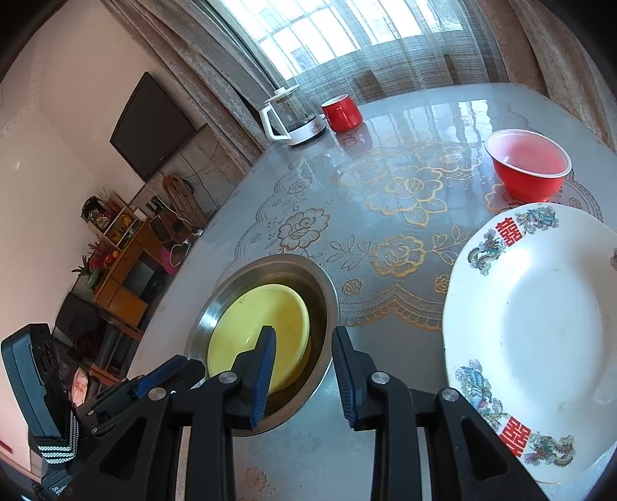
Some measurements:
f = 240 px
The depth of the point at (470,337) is eleven centimetres.
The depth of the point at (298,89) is fifty-three centimetres.
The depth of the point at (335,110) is forty-eight centimetres.
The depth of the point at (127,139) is one hundred thirty-five centimetres.
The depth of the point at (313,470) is fourteen centimetres.
